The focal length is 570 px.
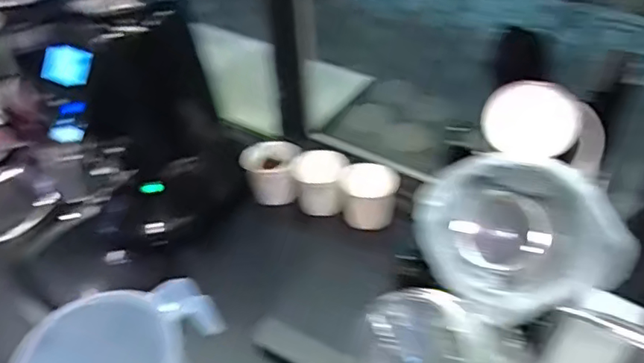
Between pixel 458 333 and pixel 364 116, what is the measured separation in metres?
0.575

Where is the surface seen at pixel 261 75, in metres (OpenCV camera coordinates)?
(-0.094, -0.164, 0.884)

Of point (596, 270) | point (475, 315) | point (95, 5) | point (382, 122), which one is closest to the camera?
point (596, 270)

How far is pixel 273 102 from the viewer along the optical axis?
921 mm

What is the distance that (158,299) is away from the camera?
0.534 meters

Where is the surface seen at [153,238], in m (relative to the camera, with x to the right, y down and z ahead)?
(-0.247, 0.084, 0.838)

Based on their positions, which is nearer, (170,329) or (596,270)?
(596,270)

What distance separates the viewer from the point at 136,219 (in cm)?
82.3

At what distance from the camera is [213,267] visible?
31.36 inches

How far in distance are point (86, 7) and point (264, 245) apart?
394mm

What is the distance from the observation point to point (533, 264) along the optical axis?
41.0cm

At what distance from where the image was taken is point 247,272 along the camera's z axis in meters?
0.789

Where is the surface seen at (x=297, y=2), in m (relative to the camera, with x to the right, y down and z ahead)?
(-0.036, -0.260, 0.831)

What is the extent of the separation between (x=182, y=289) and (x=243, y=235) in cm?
31.7

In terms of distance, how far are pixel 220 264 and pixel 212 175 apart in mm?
129

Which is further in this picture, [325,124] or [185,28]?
[325,124]

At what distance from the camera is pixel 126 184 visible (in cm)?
77.8

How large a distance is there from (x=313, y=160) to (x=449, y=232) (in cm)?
42.1

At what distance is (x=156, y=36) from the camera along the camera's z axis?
2.462 ft

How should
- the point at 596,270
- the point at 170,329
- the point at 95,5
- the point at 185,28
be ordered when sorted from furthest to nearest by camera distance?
the point at 185,28, the point at 95,5, the point at 170,329, the point at 596,270

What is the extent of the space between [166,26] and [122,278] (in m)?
0.365

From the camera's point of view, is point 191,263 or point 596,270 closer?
point 596,270

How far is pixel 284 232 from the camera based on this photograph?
0.869 metres
